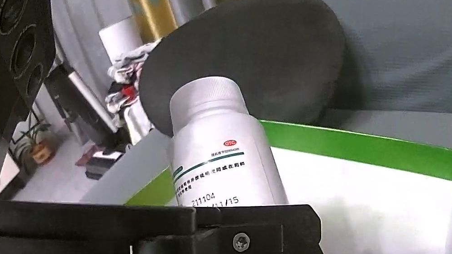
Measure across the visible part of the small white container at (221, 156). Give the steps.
Real size ≈ 3.9 cm
Edges: (170, 151), (266, 138)
Size in the image = sqrt((266 - 170)^2 + (151 - 138)^2) = 97 px
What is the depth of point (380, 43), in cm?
40.9
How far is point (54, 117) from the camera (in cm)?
201.9
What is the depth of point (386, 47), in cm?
40.6
